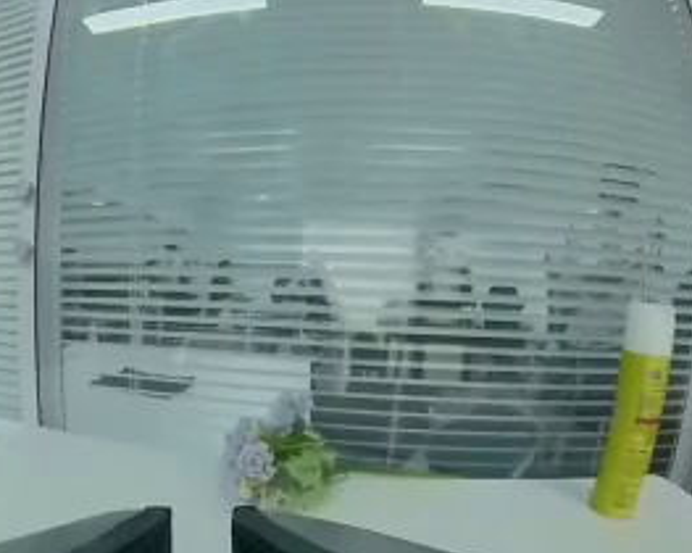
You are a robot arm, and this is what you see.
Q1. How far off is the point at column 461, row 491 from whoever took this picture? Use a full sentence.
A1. The distance between the lens and the point at column 461, row 491 is 47.5 centimeters.

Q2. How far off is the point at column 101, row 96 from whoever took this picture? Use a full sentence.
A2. The distance between the lens and the point at column 101, row 96 is 48.5 centimeters.

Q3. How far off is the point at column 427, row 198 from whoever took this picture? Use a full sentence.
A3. The distance between the lens and the point at column 427, row 198 is 51.6 centimeters.

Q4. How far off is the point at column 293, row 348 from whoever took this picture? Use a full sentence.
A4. The distance between the lens and the point at column 293, row 348 is 50.4 centimeters.

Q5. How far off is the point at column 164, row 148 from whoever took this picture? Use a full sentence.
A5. The distance between the lens and the point at column 164, row 148 is 49.4 centimeters.

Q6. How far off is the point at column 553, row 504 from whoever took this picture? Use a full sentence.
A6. The distance between the lens and the point at column 553, row 504 is 44.9 centimeters.

